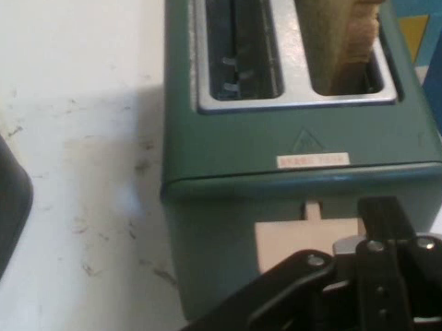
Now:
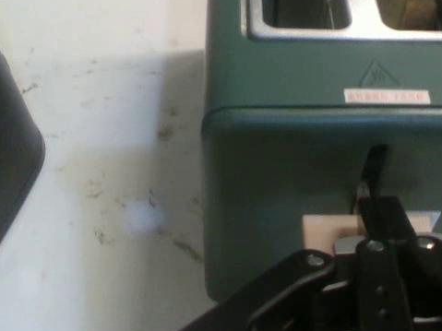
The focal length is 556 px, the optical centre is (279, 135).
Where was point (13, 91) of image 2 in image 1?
[0, 145]
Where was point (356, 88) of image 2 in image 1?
[287, 154]
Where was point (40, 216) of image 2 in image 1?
[32, 253]
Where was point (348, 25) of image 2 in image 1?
[283, 93]
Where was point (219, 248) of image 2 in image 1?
[188, 283]
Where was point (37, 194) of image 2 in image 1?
[28, 233]
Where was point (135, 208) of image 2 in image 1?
[117, 241]
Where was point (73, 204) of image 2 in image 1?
[61, 240]
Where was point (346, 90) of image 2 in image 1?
[279, 157]
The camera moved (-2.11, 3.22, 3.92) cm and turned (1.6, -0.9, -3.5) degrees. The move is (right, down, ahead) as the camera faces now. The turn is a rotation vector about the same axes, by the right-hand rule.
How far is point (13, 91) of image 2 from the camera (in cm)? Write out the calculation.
In image 1: (0, 145)
Lens distortion: small
Corrected for the turn = (0, 145) rotated by (-1.6, 0.9, 3.5) degrees = (10, 144)
Parallax in y = 144 - 91 = 53 px
Pixels from centre = 144 - 135 = 9 px
Depth = (focal length * move down - pixels from centre * move ahead) / parallax = (556 * 3.22 - 9 * 3.92) / 53 = (1790.32 - 35.28) / 53 = 1755.04 / 53 = 33.1 cm
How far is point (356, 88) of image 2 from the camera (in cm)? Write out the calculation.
In image 1: (287, 154)
Lens distortion: small
Corrected for the turn = (287, 154) rotated by (-1.6, 0.9, 3.5) degrees = (294, 170)
Parallax in y = 170 - 88 = 82 px
Pixels from centre = 170 - 135 = 35 px
Depth = (focal length * move down - pixels from centre * move ahead) / parallax = (556 * 3.22 - 35 * 3.92) / 82 = (1790.32 - 137.2) / 82 = 1653.12 / 82 = 20.2 cm
